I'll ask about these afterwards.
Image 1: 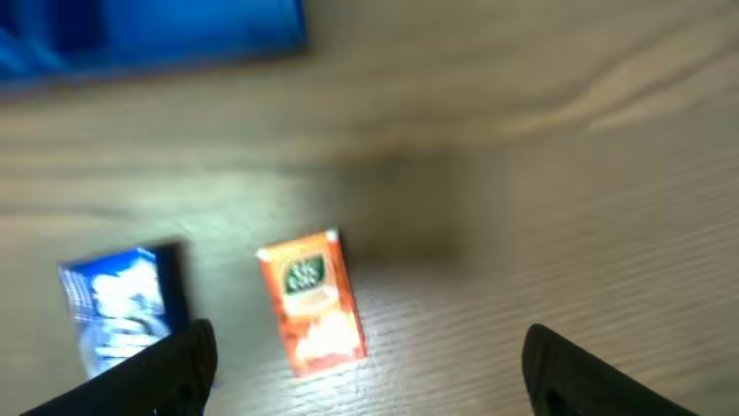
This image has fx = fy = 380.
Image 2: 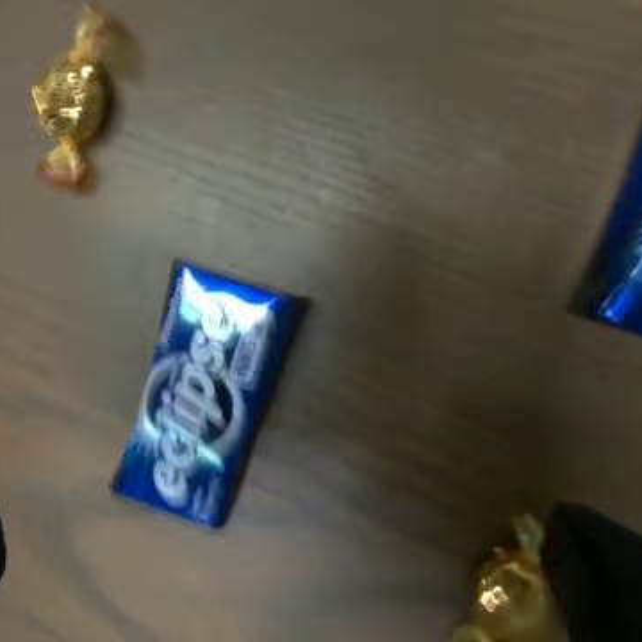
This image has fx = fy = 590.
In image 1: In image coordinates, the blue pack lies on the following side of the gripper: left.
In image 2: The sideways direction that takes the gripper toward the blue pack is left.
